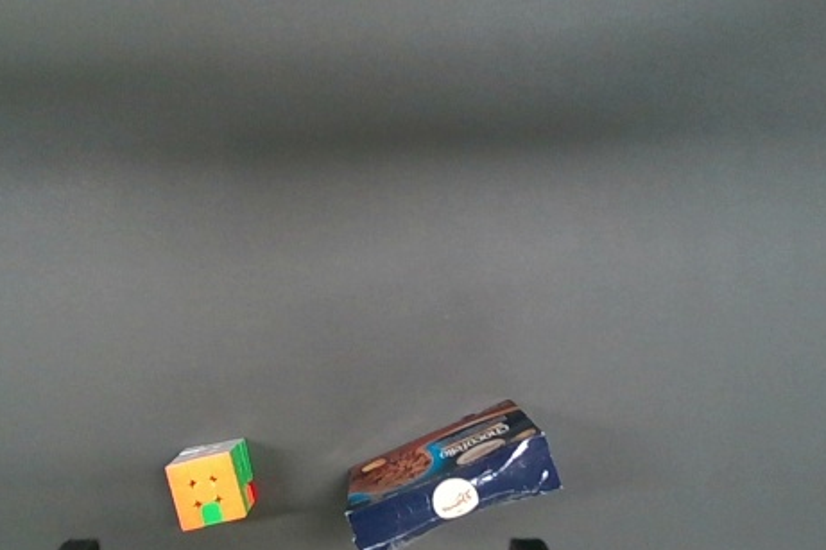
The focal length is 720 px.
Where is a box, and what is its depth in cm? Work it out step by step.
Location: (490, 457)
Opposite edges: (349, 517), (545, 439)
Span in pixels = sqrt((545 - 349)^2 + (517 - 439)^2) = 211 px
True span ≈ 15.3 cm
Depth = focal length * true span / span in pixels = 720 * 15.3 / 211 = 52.2 cm
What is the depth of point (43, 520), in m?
0.639
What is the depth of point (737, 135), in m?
0.613
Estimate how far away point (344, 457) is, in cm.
62.8
